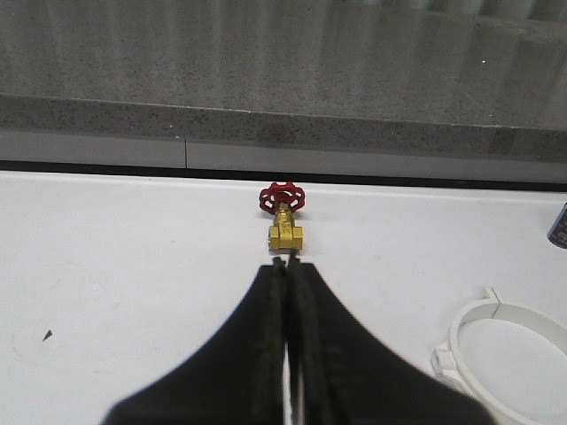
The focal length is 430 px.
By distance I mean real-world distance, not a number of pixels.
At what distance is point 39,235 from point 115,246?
7.9 cm

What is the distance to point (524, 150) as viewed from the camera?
54.2cm

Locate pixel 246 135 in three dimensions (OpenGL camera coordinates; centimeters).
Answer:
(-4.4, 6.7, -51.2)

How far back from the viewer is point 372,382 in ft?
0.21

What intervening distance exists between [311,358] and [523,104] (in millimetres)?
620

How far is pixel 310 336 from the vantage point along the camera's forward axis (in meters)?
0.08

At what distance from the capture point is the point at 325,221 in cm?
50.3

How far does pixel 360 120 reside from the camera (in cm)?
50.6

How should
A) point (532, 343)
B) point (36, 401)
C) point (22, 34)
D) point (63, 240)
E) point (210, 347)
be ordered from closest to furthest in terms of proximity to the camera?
point (210, 347), point (36, 401), point (532, 343), point (63, 240), point (22, 34)

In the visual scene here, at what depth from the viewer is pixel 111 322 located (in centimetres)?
36.6

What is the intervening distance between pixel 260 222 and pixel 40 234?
22.5 cm

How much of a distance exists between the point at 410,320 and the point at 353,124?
22.8 cm

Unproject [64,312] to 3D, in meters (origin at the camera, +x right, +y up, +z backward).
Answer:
(-0.186, -0.101, -0.371)

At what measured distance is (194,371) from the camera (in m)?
0.07

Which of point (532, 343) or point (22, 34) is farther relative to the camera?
point (22, 34)

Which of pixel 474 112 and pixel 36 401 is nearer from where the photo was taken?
pixel 36 401

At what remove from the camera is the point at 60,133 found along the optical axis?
508 mm

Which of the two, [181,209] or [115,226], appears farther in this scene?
[181,209]

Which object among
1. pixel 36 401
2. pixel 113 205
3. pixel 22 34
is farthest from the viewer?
pixel 22 34

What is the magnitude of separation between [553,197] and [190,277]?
48.6 centimetres

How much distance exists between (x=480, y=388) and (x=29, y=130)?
52.3cm

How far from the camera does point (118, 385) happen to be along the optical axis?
32.3 centimetres

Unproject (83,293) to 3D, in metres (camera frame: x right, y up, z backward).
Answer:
(-0.178, -0.089, -0.388)
